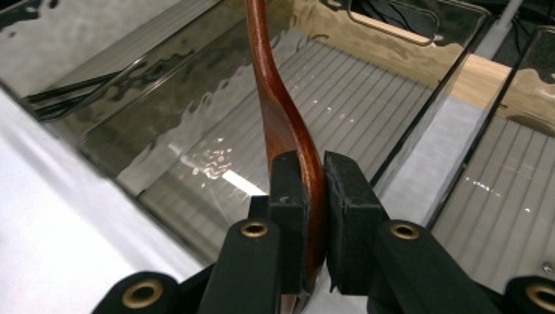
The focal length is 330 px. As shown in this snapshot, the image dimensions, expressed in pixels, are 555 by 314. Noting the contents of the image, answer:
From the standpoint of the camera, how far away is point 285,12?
11.67 inches

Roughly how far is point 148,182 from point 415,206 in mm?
202

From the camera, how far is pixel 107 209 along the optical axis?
0.249 meters

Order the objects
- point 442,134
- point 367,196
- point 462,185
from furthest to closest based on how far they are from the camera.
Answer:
1. point 442,134
2. point 462,185
3. point 367,196

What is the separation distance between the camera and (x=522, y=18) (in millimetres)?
1336

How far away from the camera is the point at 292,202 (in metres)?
0.074

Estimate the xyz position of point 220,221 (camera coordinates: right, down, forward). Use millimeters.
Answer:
(-41, 47, 238)

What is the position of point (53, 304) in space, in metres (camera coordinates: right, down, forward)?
(-0.146, 0.096, 0.213)

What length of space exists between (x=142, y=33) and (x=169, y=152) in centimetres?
19.2

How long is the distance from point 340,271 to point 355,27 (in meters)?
0.295

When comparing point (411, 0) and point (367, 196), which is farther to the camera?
point (411, 0)

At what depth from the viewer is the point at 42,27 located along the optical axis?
0.305m

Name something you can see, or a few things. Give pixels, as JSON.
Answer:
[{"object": "wooden spoon", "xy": [279, 101]}]

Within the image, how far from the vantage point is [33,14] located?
0.293 m

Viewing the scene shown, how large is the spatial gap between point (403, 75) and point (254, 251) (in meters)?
0.291

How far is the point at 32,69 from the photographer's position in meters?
0.315

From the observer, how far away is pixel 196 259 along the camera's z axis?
0.221 meters
